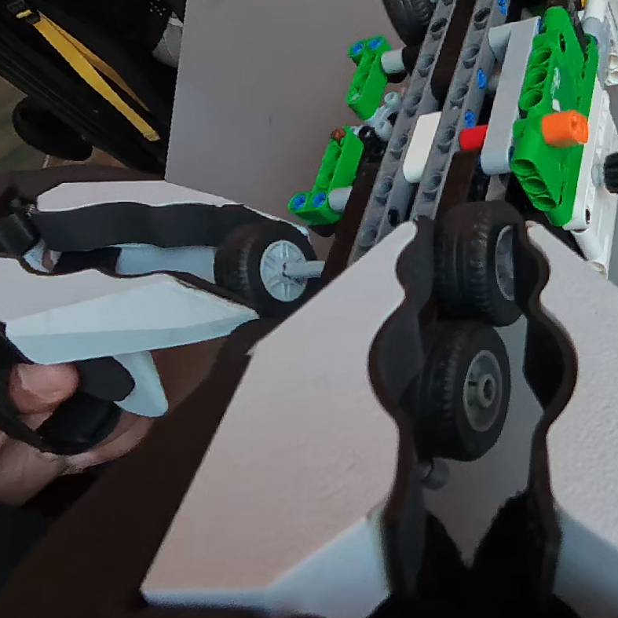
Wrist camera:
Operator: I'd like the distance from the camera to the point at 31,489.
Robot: It's 27.8 centimetres away.
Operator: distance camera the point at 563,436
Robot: Close to 7.5 centimetres.
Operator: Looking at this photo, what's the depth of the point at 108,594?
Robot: I'd say 7.2 centimetres.
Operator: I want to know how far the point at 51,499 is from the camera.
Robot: Somewhere near 30.8 centimetres.
